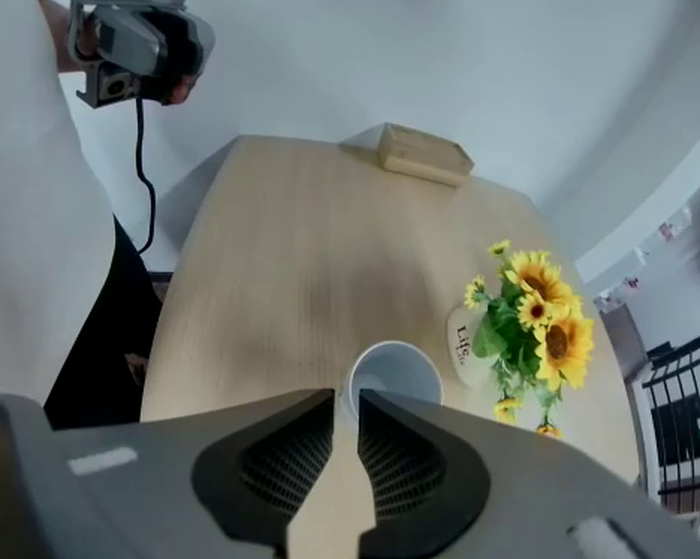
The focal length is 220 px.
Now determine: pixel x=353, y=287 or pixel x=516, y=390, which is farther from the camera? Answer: It's pixel x=353, y=287.
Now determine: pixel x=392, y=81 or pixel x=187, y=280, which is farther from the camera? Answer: It's pixel x=392, y=81.
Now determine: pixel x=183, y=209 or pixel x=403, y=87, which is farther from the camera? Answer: It's pixel x=183, y=209.
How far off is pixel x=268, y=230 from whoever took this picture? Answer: 343 mm.
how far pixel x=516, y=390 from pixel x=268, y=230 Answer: About 391 mm apart.
